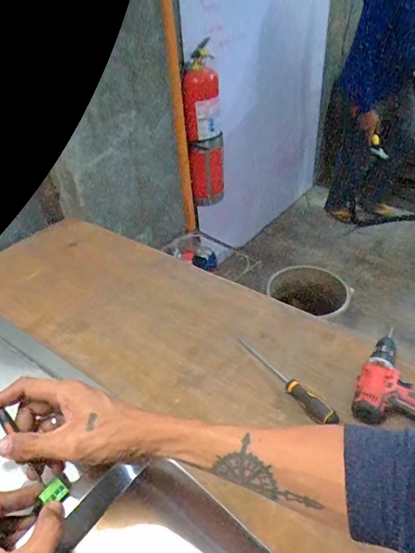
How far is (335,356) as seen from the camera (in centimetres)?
82.1

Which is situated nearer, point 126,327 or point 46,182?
point 126,327

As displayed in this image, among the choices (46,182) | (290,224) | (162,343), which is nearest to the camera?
(162,343)

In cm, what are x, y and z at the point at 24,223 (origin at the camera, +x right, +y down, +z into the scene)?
(-53.6, -15.6, 125.6)

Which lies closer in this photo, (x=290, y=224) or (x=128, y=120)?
(x=128, y=120)

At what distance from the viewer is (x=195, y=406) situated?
0.758 meters

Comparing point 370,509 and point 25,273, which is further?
point 25,273

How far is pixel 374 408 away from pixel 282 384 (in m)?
0.160

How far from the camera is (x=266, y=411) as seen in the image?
2.432ft

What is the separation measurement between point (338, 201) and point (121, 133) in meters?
1.505

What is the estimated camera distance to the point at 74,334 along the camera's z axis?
0.913 m

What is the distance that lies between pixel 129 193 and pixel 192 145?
0.407 m

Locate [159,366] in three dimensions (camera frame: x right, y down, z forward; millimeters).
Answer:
(-94, 175, 834)

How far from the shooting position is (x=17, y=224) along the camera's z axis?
1.249 metres

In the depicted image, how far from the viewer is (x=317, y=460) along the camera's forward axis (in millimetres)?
326

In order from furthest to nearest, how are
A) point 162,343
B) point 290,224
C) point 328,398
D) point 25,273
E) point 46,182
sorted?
point 290,224 → point 46,182 → point 25,273 → point 162,343 → point 328,398

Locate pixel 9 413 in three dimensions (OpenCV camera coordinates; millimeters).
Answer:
(-185, 128, 399)

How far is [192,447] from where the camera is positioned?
37.1 cm

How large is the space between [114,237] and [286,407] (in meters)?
0.674

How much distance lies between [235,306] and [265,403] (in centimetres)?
25.2

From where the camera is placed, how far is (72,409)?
38.7 cm

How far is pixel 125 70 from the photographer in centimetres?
121.5

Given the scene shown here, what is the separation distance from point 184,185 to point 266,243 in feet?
3.453
